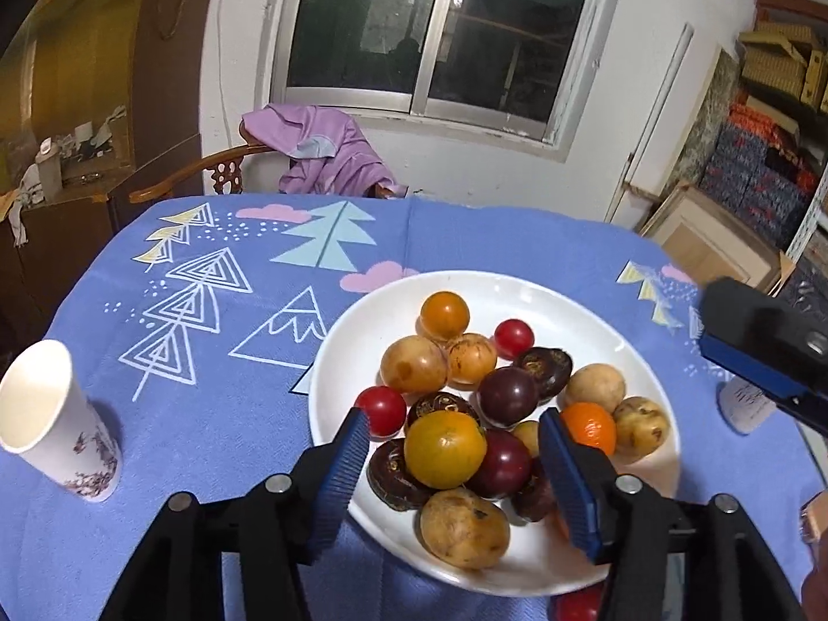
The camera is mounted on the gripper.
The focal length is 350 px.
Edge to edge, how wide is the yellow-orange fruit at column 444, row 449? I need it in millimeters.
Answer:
38 mm
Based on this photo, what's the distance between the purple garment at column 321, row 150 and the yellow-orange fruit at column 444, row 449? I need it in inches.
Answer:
35.2 in
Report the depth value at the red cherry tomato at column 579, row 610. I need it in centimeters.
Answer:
12.9 cm
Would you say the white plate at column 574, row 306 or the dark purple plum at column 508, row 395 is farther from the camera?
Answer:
The white plate
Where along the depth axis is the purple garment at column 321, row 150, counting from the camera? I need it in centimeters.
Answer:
79.5 cm
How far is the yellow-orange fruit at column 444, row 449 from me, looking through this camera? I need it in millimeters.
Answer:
148 mm
